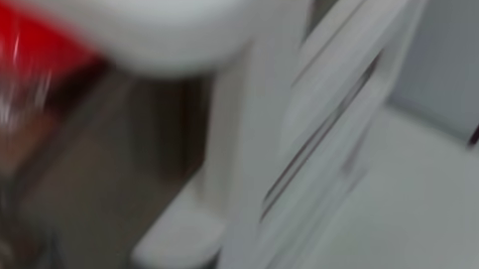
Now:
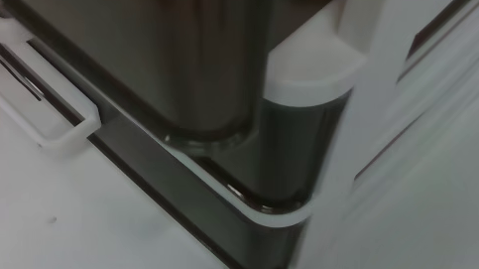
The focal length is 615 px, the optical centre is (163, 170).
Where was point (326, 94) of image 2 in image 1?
[199, 259]
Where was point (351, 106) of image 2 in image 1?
[223, 259]
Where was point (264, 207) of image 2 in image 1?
out of view
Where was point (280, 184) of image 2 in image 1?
out of view
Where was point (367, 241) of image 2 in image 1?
out of view
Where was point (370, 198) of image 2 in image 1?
out of view
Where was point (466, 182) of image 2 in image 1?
out of view
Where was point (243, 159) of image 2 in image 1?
out of view
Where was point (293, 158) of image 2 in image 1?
out of view
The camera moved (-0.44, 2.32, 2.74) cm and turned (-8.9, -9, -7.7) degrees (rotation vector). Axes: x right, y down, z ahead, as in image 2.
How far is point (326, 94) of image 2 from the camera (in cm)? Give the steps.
In image 1: (199, 259)
Lens distortion: small
Without the rotation = (199, 259) rotated by (8.9, 9, 7.7) degrees = (291, 174)
Shift in y = 174 - 94 = 80 px
Pixels from centre = 174 - 170 = 4 px
Depth = (focal length * move down - pixels from centre * move ahead) / shift = (615 * 2.32 - 4 * 2.74) / 80 = (1426.8 - 10.96) / 80 = 1415.84 / 80 = 17.7 cm
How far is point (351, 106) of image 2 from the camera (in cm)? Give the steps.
In image 1: (223, 259)
Lens distortion: small
Without the rotation = (223, 259) rotated by (8.9, 9, 7.7) degrees = (315, 178)
Shift in y = 178 - 106 = 72 px
Pixels from centre = 178 - 170 = 8 px
Depth = (focal length * move down - pixels from centre * move ahead) / shift = (615 * 2.32 - 8 * 2.74) / 72 = (1426.8 - 21.92) / 72 = 1404.88 / 72 = 19.5 cm
